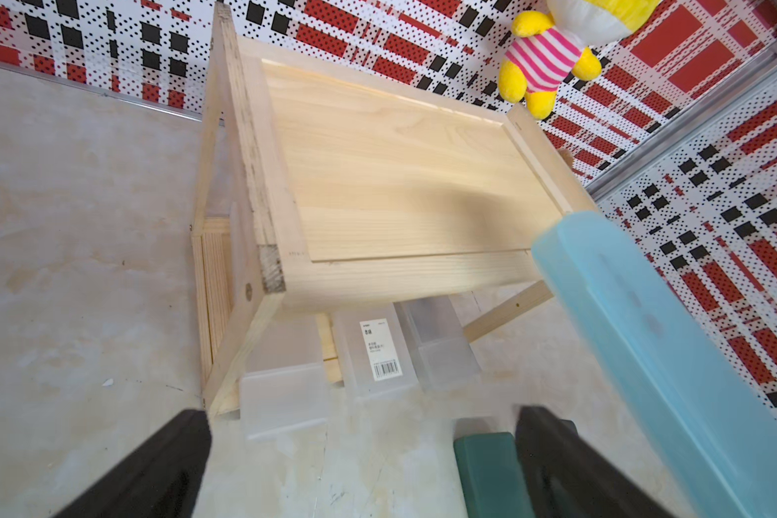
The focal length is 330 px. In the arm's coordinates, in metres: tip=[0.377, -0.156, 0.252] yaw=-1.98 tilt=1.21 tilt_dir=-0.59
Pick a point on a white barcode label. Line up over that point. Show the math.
White barcode label: at (384, 360)
Where the gripper would land: (224, 497)
Gap right in the image ≈ 0.119 m
Gap up in the image ≈ 0.104 m
Image right, in the arm's axes = (cos(yaw), sin(yaw)) = (cos(-1.98), sin(-1.98)) = (-0.398, -0.917)
Image up, in the arm's axes = (-sin(yaw), cos(yaw)) = (0.917, -0.398)
Move = gap right * image right + gap up * image up = 0.119 * (-0.398, -0.917) + 0.104 * (0.917, -0.398) = (0.048, -0.151) m
New position = tip + move = (0.377, -0.156) + (0.048, -0.151) = (0.425, -0.307) m
Length of the move = sqrt(0.048^2 + (-0.151)^2) = 0.158 m
Lined up before moving (within 0.02 m)? 0.158 >= 0.02, so no
